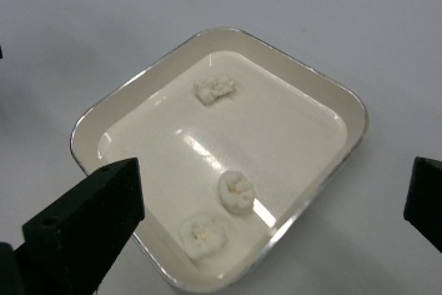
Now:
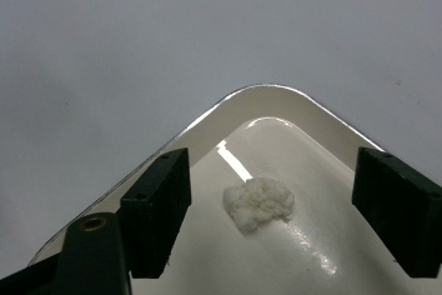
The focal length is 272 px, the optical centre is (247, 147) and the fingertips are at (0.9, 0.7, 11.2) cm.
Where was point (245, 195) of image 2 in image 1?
[205, 82]
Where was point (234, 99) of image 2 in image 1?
[201, 37]
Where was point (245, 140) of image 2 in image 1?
[208, 63]
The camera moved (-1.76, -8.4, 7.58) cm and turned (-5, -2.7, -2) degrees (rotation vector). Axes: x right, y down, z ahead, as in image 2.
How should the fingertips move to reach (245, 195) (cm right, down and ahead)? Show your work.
Match in image 1: (205, 82)
Lens distortion: small
Corrected for the turn = (205, 82) rotated by (5, 2.7, 2) degrees = (220, 56)
Parallax in y = 56 - 195 = -139 px
Pixels from centre = 56 - 147 = -91 px
Depth = (focal length * move down - pixels from centre * move ahead) / parallax = (272 * (-8.4) - (-91) * 7.58) / (-139) = (-2284.8 - (-689.78)) / (-139) = -1595.02 / (-139) = 11.5 cm
Right of the camera = (x - centre x) * depth / focal length = (245 - 247) * 11.5 / 272 = -0.1 cm
Down from the camera = (y - centre y) * depth / focal length = (195 - 147) * 11.5 / 272 = 2.0 cm
From the fingertips = (right, down, depth) - fingertips = (-0.1, 2.0, 11.5) - (0.9, 0.7, 11.2) = (-1.0, 1.3, 0.3) cm
Would closing now pinch that exact spot? maybe
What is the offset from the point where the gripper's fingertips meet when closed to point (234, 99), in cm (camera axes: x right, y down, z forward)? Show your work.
Match in image 1: (201, 37)
Lens distortion: small
Corrected for the turn = (201, 37) rotated by (5, 2.7, 2) degrees = (217, 8)
Parallax in y = 8 - 99 = -91 px
Pixels from centre = 8 - 147 = -139 px
Depth = (focal length * move down - pixels from centre * move ahead) / parallax = (272 * (-8.4) - (-139) * 7.58) / (-91) = (-2284.8 - (-1053.62)) / (-91) = -1231.18 / (-91) = 13.5 cm
Right of the camera = (x - centre x) * depth / focal length = (234 - 247) * 13.5 / 272 = -0.6 cm
Down from the camera = (y - centre y) * depth / focal length = (99 - 147) * 13.5 / 272 = -2.4 cm
From the fingertips = (right, down, depth) - fingertips = (-0.6, -2.4, 13.5) - (0.9, 0.7, 11.2) = (-1.5, -3.1, 2.3) cm
Would closing now pinch that exact spot? no
